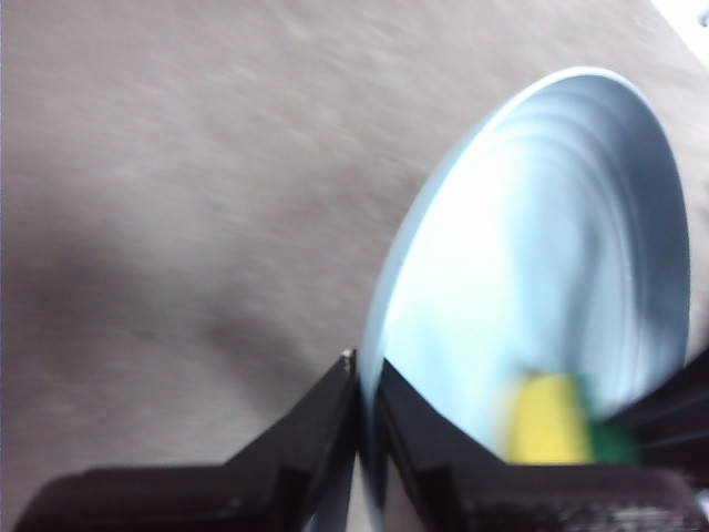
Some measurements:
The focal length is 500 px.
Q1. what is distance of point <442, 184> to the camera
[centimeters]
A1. In this image, the depth of point <442, 184> is roughly 13.7cm.

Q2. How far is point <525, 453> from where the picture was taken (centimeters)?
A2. From where the picture was taken, point <525, 453> is about 18.5cm away.

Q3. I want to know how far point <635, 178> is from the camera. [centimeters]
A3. The estimated depth of point <635, 178> from the camera is 21.6cm.

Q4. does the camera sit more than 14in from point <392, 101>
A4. Yes

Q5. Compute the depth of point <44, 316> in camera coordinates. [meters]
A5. From the viewpoint of this photo, point <44, 316> is 0.264m away.

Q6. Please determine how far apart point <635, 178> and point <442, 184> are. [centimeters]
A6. Measured point to point, point <635, 178> and point <442, 184> are 12.4cm apart.

